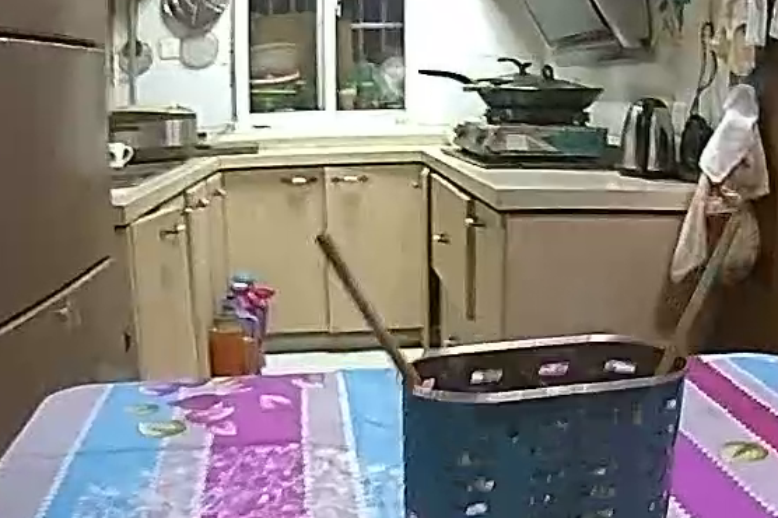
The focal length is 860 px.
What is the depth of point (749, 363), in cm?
89.9
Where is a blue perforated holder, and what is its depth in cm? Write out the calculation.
Position in the image: (540, 450)
Edges: (406, 495), (668, 487)
Span in the image = √((668 - 406)² + (495 - 487)²) = 262 px
Physical span ≈ 13.7 cm
Distance = focal length × physical span / span in the image = 860 × 13.7 / 262 = 45.0 cm
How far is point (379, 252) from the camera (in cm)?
334.3
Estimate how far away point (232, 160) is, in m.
3.174
